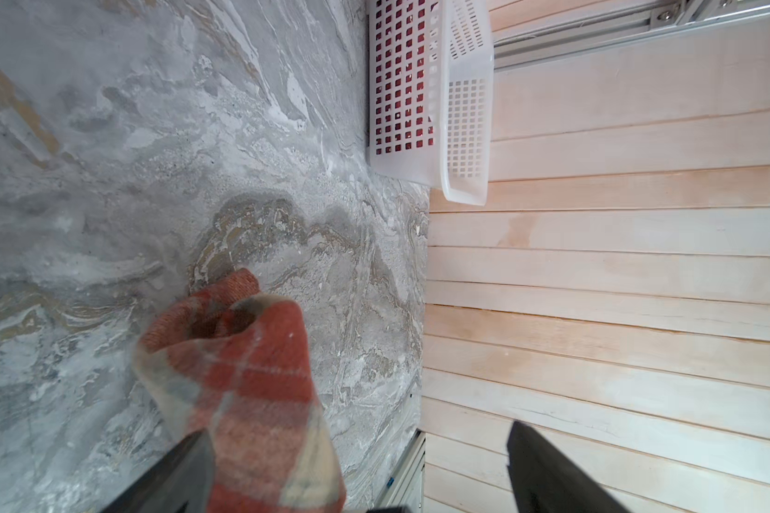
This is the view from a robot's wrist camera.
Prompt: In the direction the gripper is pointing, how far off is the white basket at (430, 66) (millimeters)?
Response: 281 mm more.

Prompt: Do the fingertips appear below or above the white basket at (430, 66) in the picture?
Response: In the picture, the fingertips are below the white basket at (430, 66).

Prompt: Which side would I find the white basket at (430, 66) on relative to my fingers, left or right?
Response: That's right.

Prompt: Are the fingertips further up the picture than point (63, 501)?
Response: Yes.

